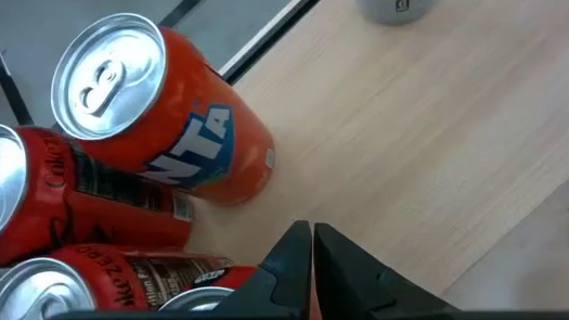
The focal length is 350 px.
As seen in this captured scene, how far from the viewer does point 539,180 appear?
0.632ft

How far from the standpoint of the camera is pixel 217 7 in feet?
4.816

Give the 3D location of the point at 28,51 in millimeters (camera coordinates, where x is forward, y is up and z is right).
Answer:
(1736, 538, -1273)

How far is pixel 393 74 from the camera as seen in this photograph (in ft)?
0.761

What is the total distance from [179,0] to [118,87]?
5.262ft

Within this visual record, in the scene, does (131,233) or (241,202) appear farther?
(241,202)

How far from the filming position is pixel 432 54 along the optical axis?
0.750 feet

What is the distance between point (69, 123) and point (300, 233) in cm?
10.3

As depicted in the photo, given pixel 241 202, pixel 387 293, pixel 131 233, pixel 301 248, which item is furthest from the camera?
pixel 241 202

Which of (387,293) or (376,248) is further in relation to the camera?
(376,248)

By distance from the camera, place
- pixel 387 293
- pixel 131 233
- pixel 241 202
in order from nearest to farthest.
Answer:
pixel 387 293
pixel 131 233
pixel 241 202

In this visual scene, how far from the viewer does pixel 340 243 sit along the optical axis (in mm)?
87

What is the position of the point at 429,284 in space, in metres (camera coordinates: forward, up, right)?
(0.193, -0.070, 0.081)

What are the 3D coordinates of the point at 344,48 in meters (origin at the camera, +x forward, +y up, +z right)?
(0.247, 0.077, 0.041)

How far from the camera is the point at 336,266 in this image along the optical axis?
75 millimetres

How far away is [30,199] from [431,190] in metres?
0.199

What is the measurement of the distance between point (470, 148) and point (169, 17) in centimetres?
157.4

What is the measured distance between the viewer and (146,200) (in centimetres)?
19.1

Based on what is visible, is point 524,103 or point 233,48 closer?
point 524,103

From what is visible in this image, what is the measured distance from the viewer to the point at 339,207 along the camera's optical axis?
0.218 m

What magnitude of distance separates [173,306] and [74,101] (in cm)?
8.8

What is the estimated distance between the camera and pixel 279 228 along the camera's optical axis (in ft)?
0.736

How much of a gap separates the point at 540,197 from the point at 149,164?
201 mm
